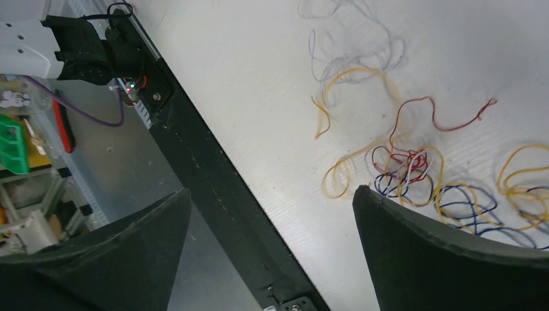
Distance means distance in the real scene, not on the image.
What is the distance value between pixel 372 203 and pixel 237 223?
0.40 m

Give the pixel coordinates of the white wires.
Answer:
(352, 45)

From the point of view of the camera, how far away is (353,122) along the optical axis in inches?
13.65

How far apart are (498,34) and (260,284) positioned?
1.577ft

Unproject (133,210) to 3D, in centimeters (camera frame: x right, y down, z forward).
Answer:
(-32.6, 13.0, 65.9)

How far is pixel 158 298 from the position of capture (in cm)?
10.6

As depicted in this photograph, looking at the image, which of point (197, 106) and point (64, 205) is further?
point (64, 205)

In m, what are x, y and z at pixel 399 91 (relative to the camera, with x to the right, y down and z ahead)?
(0.145, -0.074, 0.313)

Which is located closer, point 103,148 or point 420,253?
point 420,253

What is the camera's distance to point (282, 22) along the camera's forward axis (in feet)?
1.19

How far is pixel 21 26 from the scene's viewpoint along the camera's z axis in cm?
38.6

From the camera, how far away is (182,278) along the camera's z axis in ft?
2.04

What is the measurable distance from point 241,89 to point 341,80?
0.505 feet

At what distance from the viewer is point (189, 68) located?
466 millimetres

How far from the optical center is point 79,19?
436 millimetres

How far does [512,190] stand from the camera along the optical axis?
0.28m

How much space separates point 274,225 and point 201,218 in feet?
0.55

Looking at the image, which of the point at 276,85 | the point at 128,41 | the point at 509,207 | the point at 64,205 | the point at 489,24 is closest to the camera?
the point at 489,24
